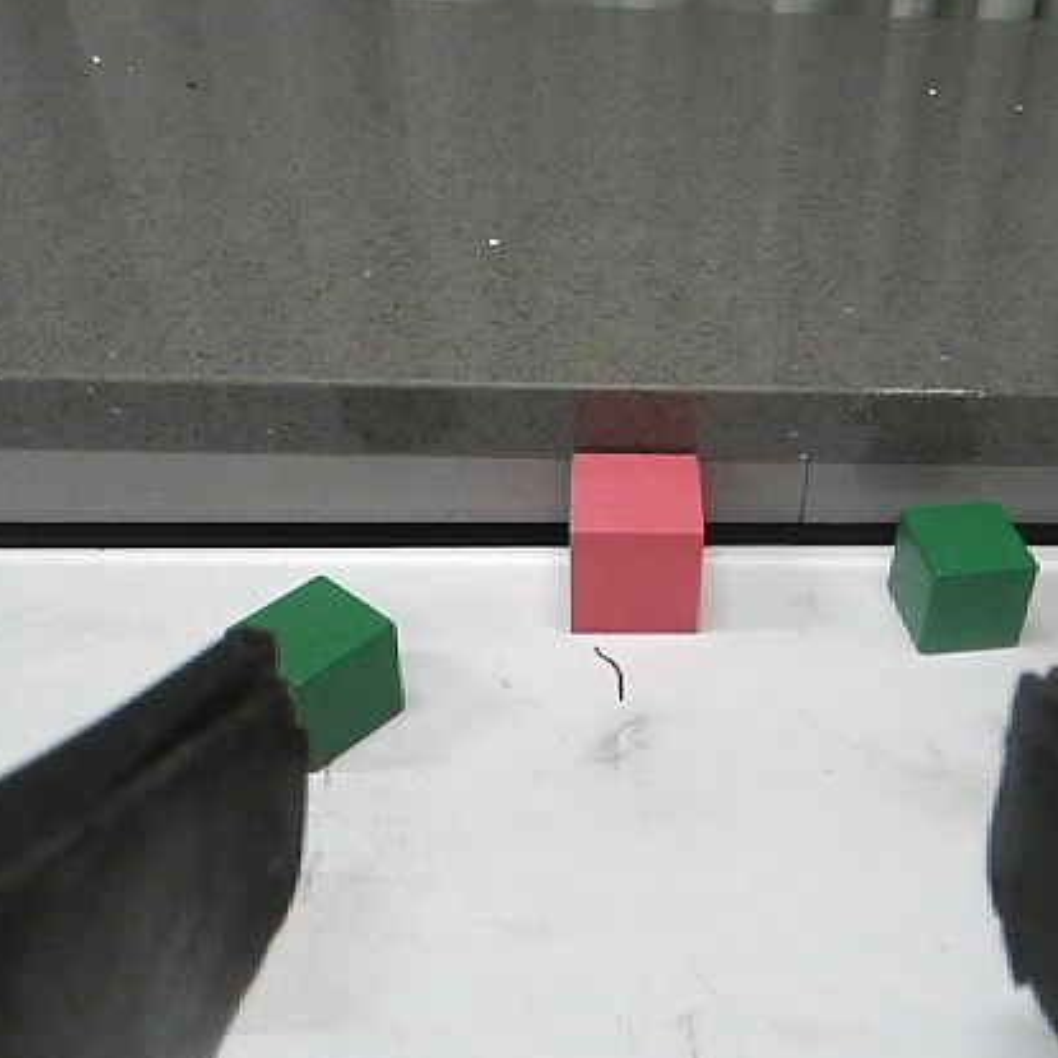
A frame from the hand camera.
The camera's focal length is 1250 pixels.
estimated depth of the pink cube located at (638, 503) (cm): 55.9
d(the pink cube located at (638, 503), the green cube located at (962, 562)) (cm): 14.6
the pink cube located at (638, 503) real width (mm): 57
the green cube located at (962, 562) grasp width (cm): 7.1
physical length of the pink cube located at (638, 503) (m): 0.081
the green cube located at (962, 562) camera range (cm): 55.3
